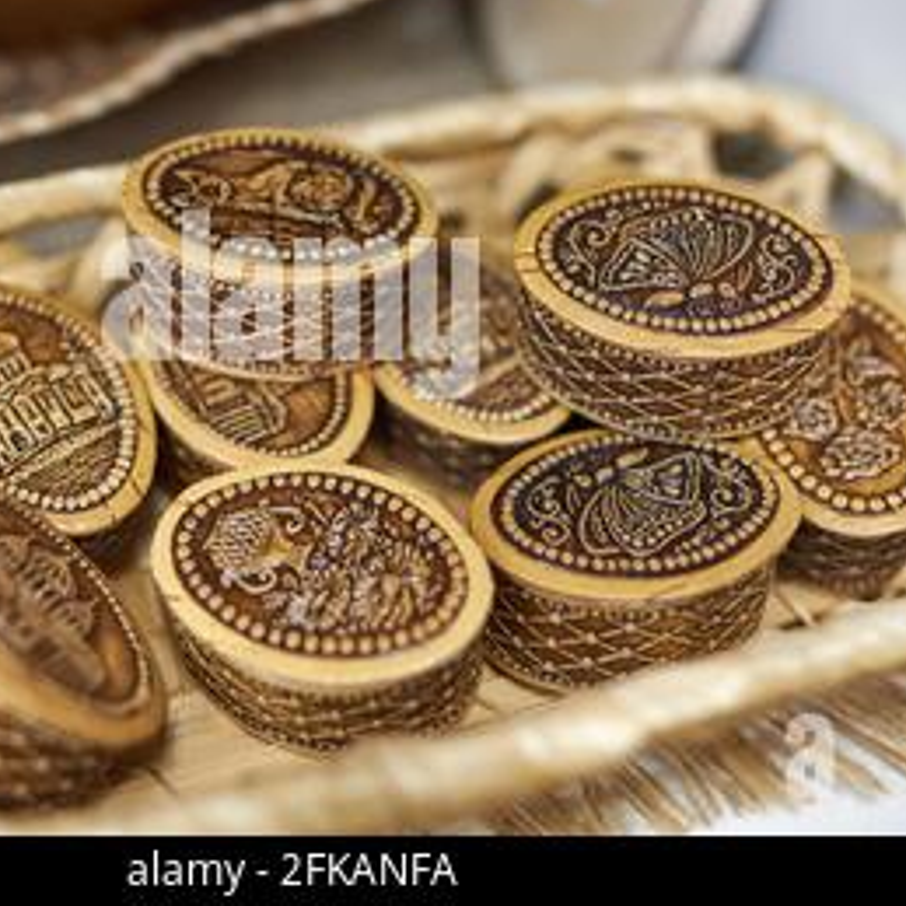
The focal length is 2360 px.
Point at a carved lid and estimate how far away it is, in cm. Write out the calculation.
Pixel: (320, 575)
Opposite edges: (152, 550), (487, 603)
Apparent size = sqrt((487 - 152)^2 + (603 - 550)^2) = 339 px
Actual size ≈ 6.7 cm
Depth = focal length * actual size / apparent size = 2360 * 6.7 / 339 = 46.6 cm
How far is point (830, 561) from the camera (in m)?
0.507
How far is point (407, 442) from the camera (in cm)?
53.3
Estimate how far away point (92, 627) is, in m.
0.452
